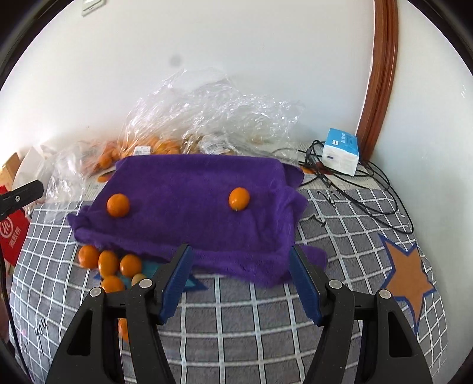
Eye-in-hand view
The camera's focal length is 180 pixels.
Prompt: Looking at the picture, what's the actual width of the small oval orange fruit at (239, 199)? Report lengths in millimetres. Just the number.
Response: 32

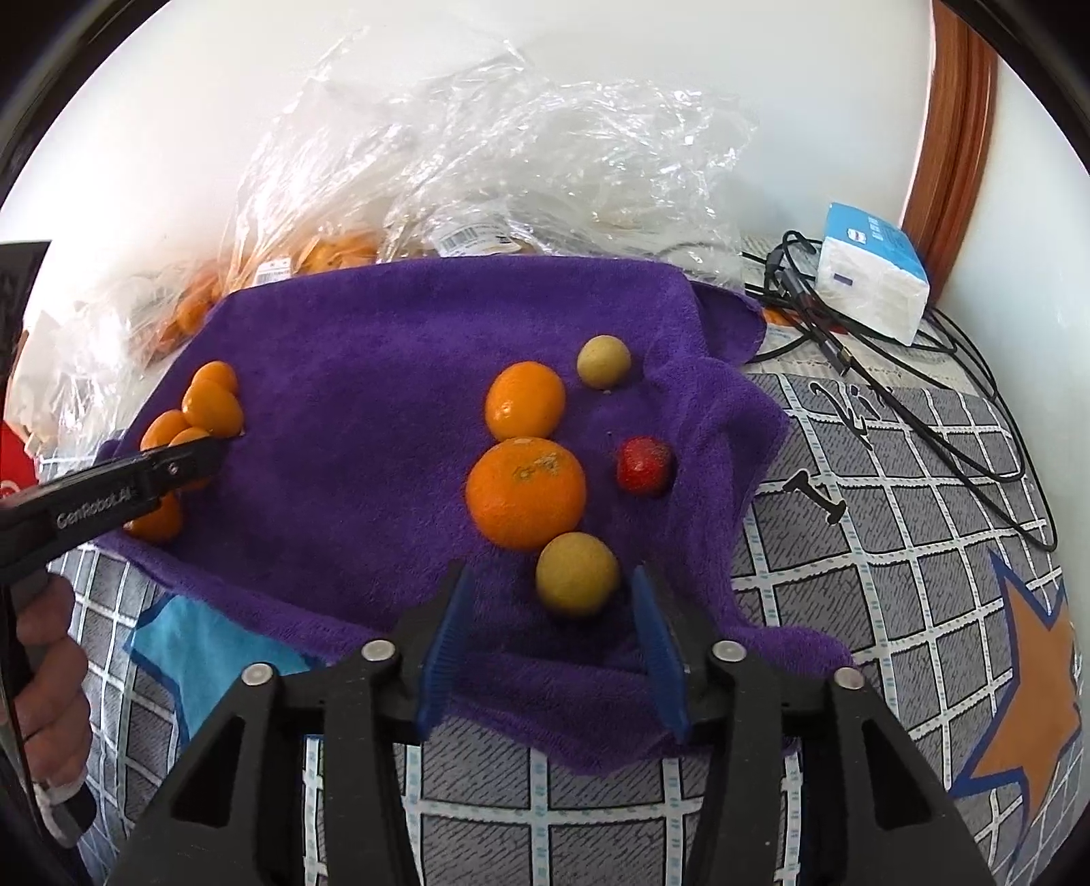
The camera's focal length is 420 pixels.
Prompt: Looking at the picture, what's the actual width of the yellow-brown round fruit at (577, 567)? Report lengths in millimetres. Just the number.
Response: 25

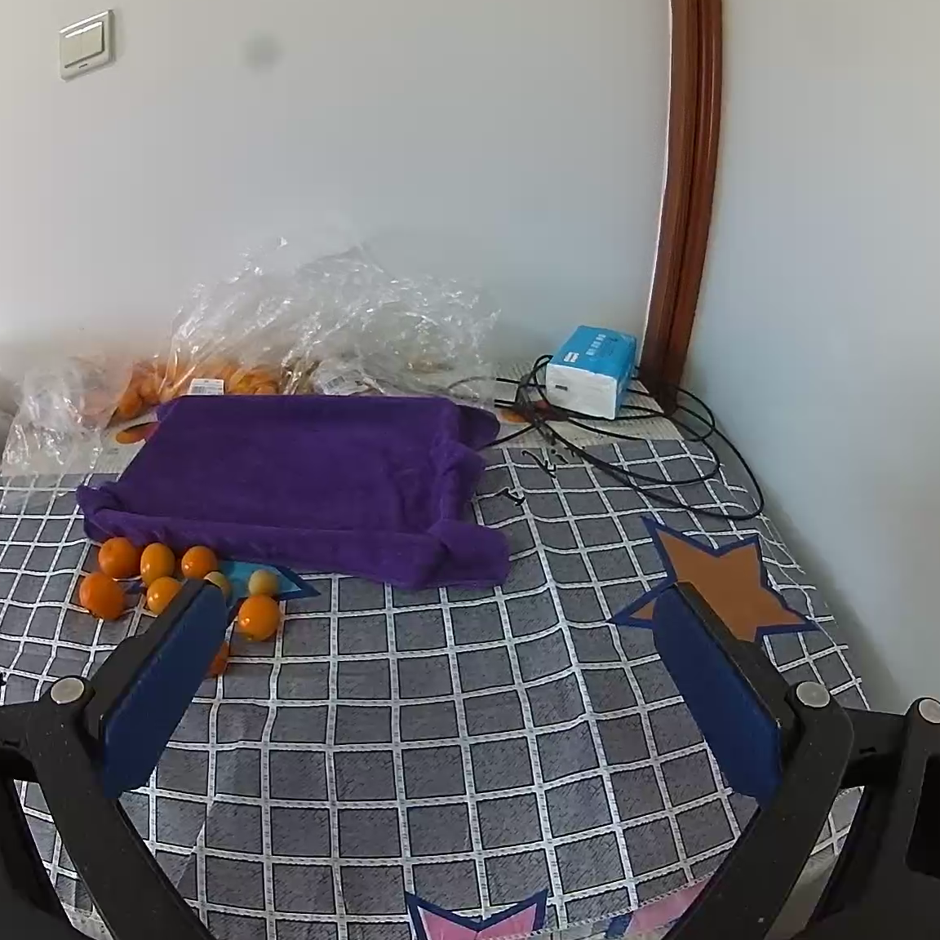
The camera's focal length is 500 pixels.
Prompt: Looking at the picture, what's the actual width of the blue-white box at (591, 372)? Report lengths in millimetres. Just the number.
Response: 96

